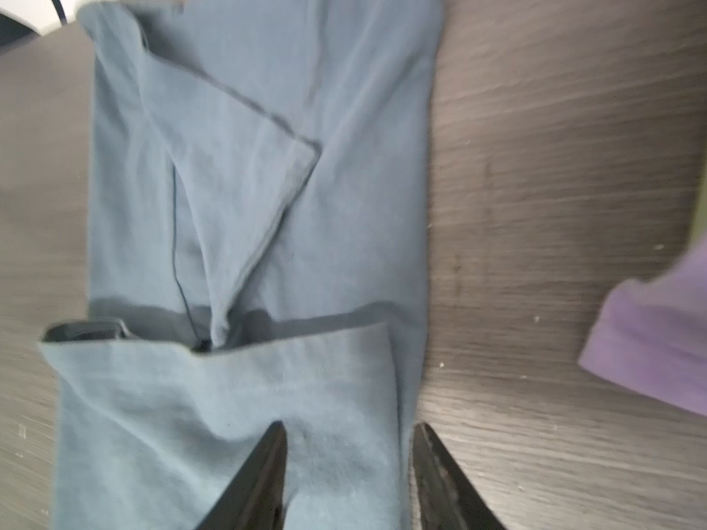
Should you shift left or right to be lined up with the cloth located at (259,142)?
Left, I think.

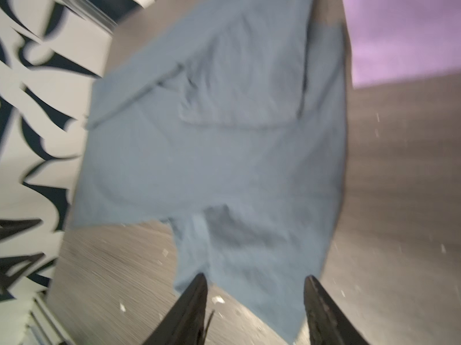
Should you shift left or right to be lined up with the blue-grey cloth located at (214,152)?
Left, I think.

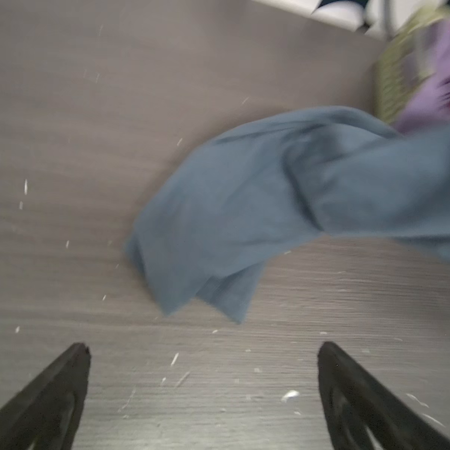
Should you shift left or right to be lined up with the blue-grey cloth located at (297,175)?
Right, I think.

